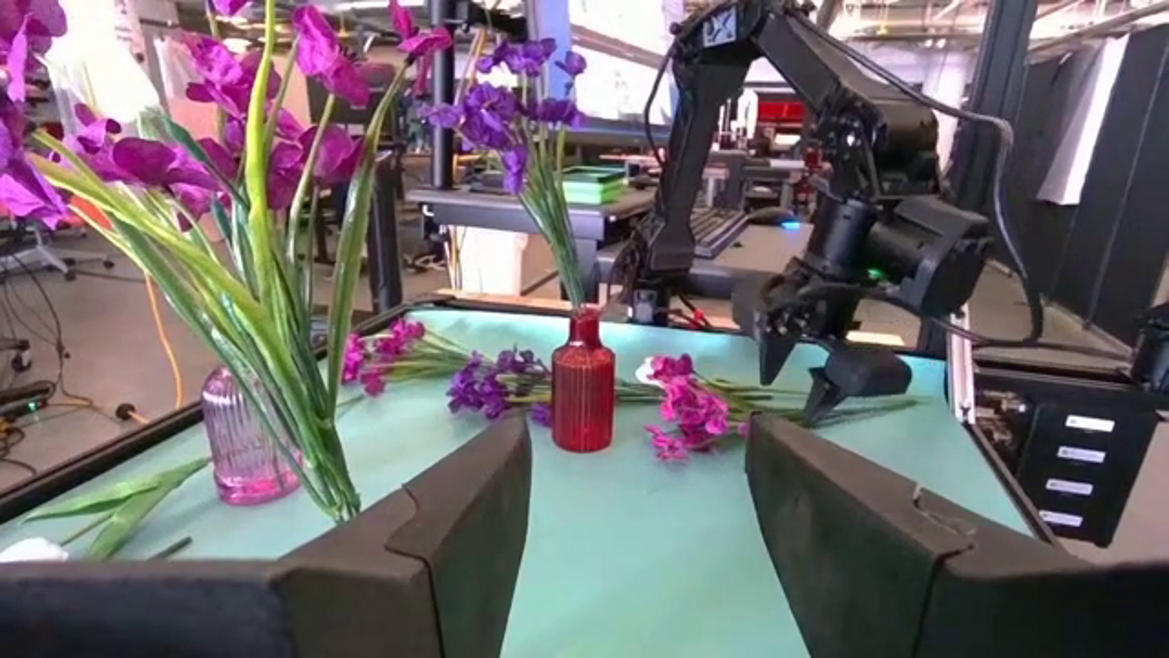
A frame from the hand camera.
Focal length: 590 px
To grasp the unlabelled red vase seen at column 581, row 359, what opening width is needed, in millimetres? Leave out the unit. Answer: 56
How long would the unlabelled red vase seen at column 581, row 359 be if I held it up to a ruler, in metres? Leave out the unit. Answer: 0.131
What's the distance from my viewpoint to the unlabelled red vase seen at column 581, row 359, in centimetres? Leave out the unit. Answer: 52.4
